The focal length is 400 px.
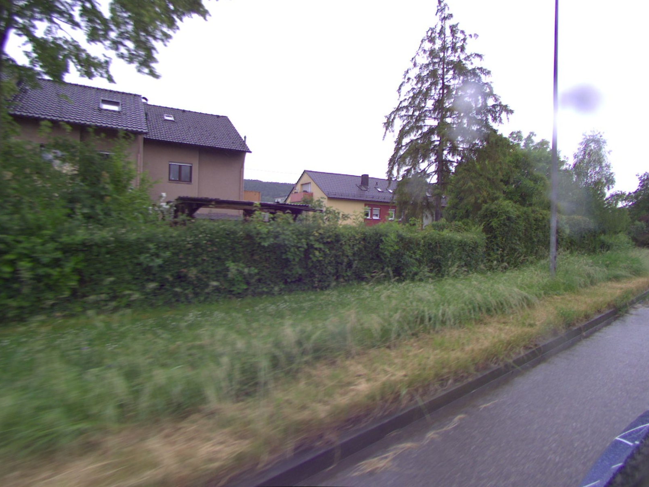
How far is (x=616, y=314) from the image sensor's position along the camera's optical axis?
346 inches

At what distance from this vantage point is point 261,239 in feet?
27.5

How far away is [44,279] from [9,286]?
44 cm

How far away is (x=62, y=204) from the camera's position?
688 cm

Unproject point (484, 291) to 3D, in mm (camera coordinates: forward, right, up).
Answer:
(7479, 2889, -835)

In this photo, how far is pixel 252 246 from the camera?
27.3ft

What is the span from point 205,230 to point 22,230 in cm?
284

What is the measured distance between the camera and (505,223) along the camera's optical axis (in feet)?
56.0

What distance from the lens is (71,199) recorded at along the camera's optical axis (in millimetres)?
7034

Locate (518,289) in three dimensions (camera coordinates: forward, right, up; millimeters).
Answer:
(7608, 3553, -805)

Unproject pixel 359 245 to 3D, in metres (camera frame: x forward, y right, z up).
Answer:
(10.39, 0.88, -0.04)

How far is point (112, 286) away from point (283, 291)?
3598 mm

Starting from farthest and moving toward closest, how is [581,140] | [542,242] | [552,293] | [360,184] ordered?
1. [360,184]
2. [581,140]
3. [542,242]
4. [552,293]

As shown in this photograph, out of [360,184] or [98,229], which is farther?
[360,184]

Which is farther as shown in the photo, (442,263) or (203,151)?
(203,151)

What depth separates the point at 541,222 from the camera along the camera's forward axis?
19966 mm

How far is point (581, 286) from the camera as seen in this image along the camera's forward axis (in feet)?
34.9

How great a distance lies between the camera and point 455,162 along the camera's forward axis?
72.6 feet

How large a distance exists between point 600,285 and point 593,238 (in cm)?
2155

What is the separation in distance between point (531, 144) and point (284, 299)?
144 ft

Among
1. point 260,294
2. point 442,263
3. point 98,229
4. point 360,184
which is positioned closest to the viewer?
point 98,229

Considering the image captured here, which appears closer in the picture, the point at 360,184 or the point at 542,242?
the point at 542,242

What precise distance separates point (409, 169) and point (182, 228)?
52.9 ft
